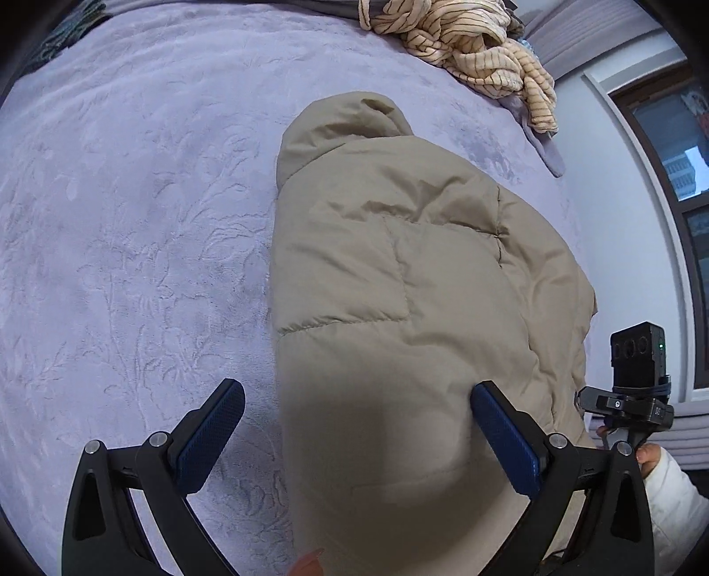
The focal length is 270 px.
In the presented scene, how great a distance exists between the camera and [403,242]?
0.431 ft

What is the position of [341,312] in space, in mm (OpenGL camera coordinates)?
(-6, -4, -115)

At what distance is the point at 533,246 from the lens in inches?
5.62

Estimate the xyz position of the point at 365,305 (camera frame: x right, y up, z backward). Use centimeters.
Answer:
(0.4, -0.1, -11.5)

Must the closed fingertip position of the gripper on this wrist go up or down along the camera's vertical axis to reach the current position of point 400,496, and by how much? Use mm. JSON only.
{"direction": "down", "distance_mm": 47}

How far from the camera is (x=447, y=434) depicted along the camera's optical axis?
0.102 m

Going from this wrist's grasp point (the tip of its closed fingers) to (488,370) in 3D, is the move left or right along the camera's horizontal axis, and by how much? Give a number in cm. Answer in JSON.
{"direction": "right", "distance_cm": 6.3}

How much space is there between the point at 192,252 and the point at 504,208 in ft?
0.702

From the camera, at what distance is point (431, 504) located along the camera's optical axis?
3.69 inches

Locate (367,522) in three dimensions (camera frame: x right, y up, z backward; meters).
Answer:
(0.005, -0.096, -0.091)

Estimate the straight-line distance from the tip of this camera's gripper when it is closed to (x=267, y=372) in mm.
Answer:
78

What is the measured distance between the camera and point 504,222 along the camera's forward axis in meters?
0.146

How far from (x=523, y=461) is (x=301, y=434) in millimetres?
90

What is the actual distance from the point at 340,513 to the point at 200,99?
0.344 meters

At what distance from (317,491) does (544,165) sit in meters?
0.702

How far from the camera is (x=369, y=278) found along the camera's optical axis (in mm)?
120

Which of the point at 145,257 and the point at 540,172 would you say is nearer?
the point at 145,257

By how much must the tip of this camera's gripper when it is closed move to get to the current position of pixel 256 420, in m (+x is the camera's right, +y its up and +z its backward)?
(-0.068, -0.045, -0.034)

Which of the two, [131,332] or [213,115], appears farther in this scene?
[213,115]

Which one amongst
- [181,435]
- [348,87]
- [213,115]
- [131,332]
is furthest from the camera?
[348,87]

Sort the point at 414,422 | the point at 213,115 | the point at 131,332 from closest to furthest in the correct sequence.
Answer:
the point at 414,422 → the point at 131,332 → the point at 213,115

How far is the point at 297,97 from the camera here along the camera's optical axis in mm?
228

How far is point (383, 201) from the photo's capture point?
13.4 cm

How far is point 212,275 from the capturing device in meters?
0.173

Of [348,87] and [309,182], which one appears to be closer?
[309,182]

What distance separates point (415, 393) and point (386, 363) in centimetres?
1.7

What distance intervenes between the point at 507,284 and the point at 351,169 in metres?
0.107
